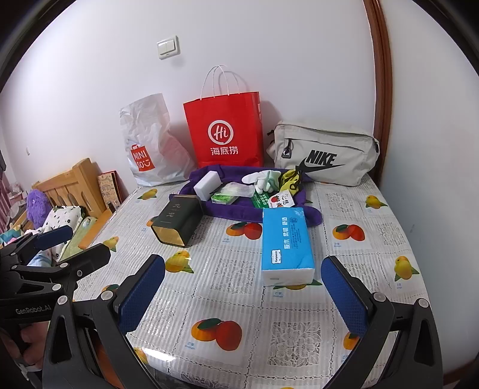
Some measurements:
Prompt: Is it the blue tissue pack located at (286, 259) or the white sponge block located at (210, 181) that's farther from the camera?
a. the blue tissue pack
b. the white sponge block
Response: b.

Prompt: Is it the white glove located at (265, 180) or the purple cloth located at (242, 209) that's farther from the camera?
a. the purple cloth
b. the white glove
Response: b.

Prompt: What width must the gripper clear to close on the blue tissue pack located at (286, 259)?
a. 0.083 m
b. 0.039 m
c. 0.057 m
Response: a.

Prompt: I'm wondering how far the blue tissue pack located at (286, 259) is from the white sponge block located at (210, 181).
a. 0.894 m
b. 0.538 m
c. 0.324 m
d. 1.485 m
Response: c.

